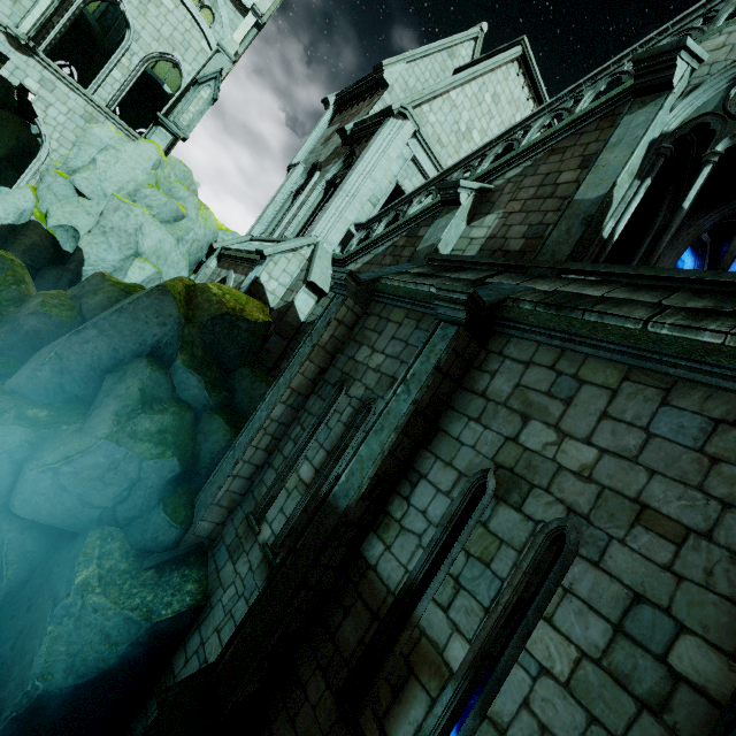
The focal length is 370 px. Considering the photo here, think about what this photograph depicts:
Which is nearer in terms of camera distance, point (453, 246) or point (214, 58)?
point (453, 246)

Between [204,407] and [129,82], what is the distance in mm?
20442

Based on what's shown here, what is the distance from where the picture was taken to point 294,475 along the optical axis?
6.69 metres

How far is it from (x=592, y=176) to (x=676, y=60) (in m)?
2.01

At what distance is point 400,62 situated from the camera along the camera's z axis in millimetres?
15320

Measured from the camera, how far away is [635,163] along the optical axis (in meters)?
6.08

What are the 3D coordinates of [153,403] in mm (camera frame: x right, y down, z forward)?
(-4273, 699, 7332)

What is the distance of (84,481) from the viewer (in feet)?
21.0

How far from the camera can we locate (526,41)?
46.5 ft

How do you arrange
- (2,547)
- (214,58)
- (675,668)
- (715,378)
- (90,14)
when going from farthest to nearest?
1. (90,14)
2. (214,58)
3. (2,547)
4. (715,378)
5. (675,668)

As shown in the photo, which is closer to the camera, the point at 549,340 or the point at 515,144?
the point at 549,340

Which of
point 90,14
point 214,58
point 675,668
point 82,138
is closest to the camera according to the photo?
point 675,668

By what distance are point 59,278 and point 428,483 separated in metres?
16.5

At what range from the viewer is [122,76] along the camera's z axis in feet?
60.7

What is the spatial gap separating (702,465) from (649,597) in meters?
1.21

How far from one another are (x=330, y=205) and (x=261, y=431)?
27.1 feet

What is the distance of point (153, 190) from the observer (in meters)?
15.1

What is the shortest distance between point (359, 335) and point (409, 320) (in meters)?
1.26

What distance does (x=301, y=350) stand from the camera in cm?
758

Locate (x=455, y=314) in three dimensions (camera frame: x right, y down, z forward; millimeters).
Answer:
(1201, -730, 5023)

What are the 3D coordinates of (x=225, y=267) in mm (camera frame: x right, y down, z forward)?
(-6006, -4255, 15562)

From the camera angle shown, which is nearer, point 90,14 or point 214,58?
point 214,58

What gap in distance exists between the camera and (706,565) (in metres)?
2.90
